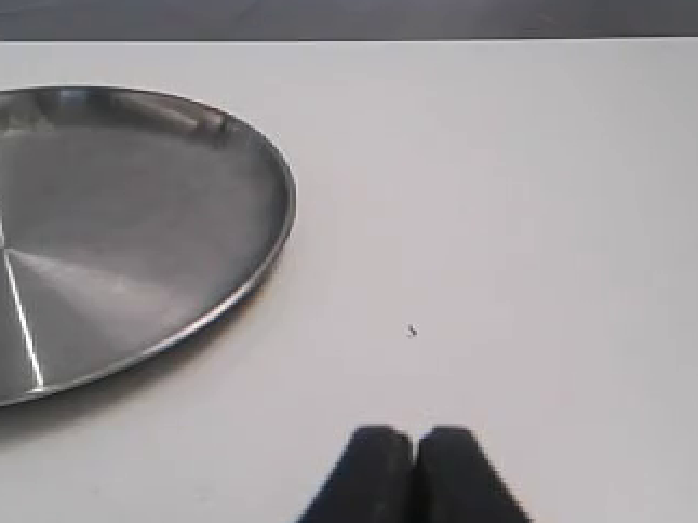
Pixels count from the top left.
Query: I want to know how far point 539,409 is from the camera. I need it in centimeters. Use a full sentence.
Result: From the viewpoint of this photo, point 539,409 is 37.6 centimeters away.
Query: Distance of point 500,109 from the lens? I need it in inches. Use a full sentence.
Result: From where the picture was taken, point 500,109 is about 23.2 inches away.
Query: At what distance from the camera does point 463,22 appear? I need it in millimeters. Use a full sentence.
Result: The range from the camera to point 463,22 is 964 millimeters.
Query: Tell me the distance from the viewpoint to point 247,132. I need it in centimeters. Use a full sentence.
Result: The z-distance from the camera to point 247,132 is 52.8 centimeters.
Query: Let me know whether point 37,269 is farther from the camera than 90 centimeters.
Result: No.
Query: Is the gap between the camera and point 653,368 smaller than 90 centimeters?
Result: Yes.
